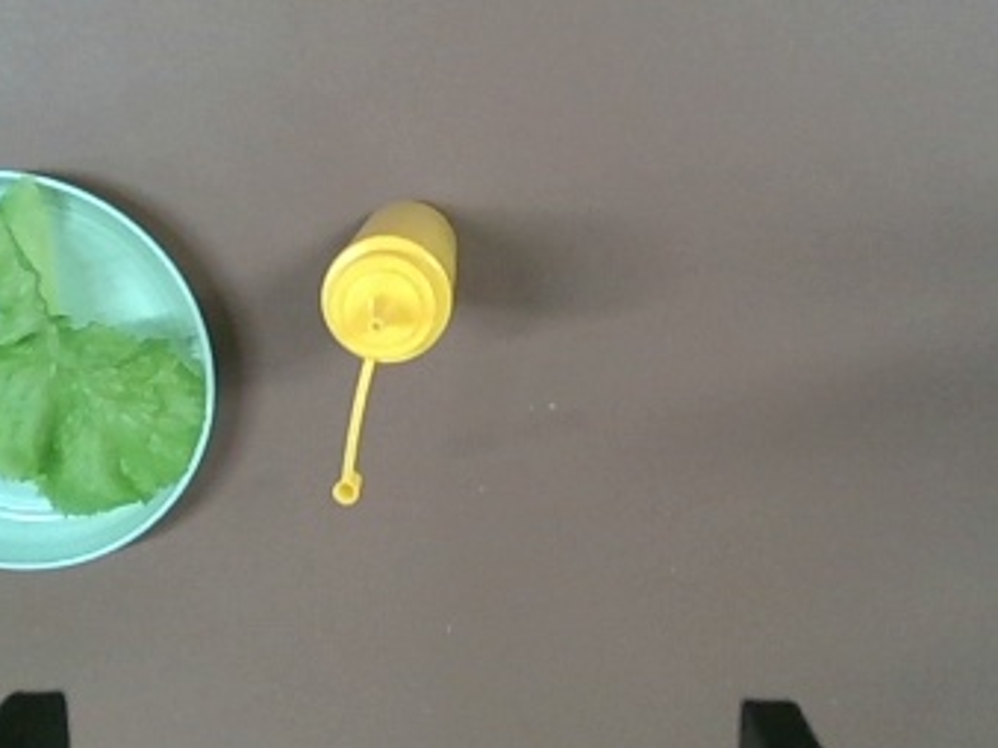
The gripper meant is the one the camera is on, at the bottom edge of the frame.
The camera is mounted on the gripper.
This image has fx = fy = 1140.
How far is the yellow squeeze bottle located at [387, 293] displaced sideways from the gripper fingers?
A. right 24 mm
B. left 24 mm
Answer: B
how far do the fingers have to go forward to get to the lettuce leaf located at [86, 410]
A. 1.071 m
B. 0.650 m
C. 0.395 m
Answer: C
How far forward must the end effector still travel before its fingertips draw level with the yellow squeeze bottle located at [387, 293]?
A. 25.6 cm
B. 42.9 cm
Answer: A
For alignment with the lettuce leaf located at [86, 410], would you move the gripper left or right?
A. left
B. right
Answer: A
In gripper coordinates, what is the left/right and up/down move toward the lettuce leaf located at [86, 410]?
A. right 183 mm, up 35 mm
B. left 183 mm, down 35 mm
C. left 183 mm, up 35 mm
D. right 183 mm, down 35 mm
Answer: B
